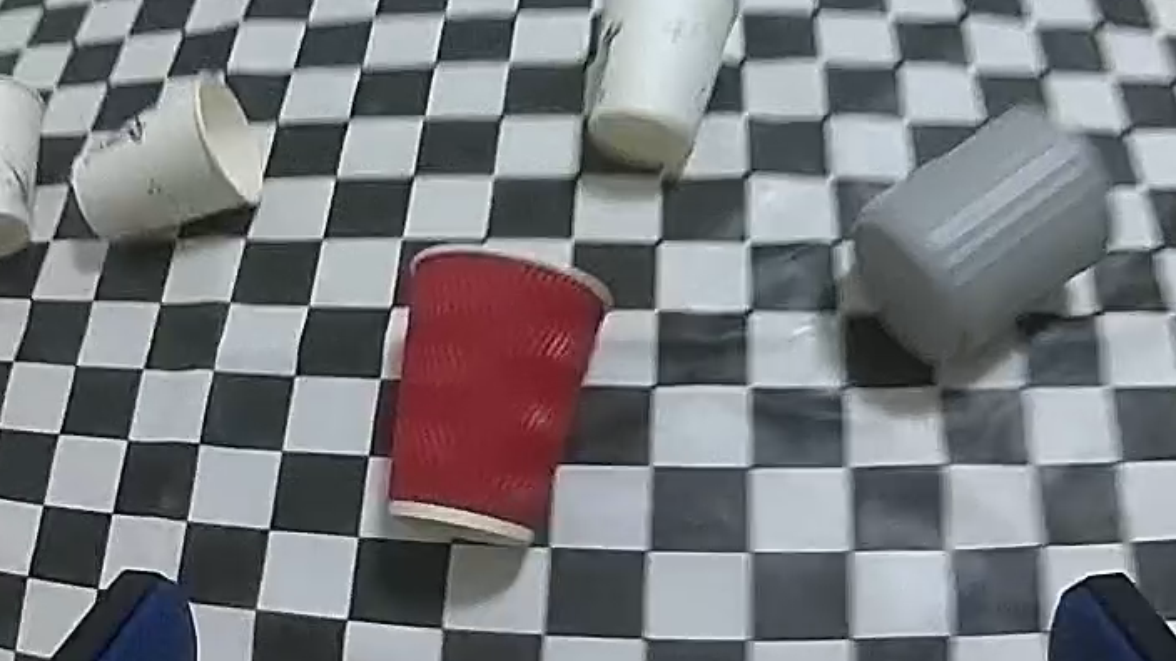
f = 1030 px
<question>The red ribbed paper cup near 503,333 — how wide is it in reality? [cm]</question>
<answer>7.5 cm</answer>
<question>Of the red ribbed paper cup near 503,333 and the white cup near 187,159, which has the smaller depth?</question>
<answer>the red ribbed paper cup</answer>
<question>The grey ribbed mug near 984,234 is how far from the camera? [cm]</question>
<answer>43.5 cm</answer>
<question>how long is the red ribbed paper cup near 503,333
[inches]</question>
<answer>4.6 in</answer>
